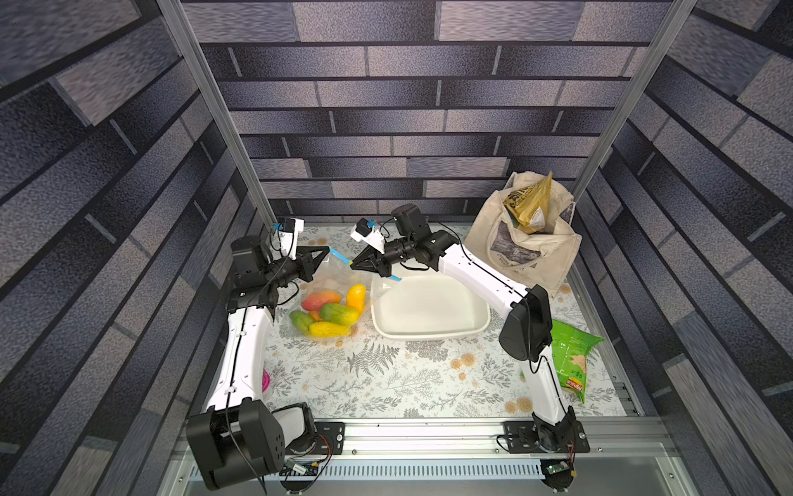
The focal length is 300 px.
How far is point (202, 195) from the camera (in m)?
0.841
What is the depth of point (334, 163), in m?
1.056
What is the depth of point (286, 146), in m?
1.006
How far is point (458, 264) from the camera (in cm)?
61.1
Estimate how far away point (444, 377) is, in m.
0.854
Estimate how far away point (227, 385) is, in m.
0.428
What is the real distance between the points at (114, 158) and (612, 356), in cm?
136.6
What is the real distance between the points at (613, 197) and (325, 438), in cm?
110.0
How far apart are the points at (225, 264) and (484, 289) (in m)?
0.808
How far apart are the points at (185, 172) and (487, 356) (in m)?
0.968
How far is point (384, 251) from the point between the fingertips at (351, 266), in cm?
10.8
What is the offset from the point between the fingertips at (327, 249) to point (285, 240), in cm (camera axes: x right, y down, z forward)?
-7.1, -1.9, -9.2
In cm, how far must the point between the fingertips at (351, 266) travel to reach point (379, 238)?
12.1
